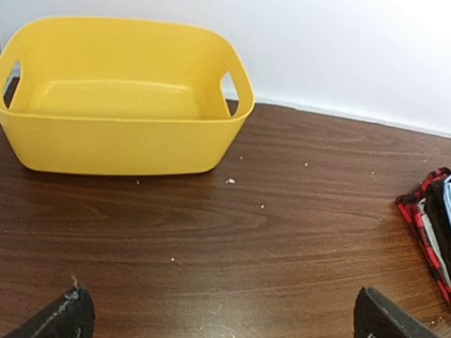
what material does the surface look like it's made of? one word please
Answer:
wood
Could you estimate how far the yellow bin at x=118, y=141 is from the fingertips of the gripper? Answer in millimetres. Number only.
Answer:
257
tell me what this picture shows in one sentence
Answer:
an empty yellow bin with cut-out handles sits on a dark brown wood surface by a white wall, with some folded cloth at the right edge and dark gripper tips poking in at the bottom.
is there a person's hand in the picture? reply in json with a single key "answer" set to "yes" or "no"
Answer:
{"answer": "no"}
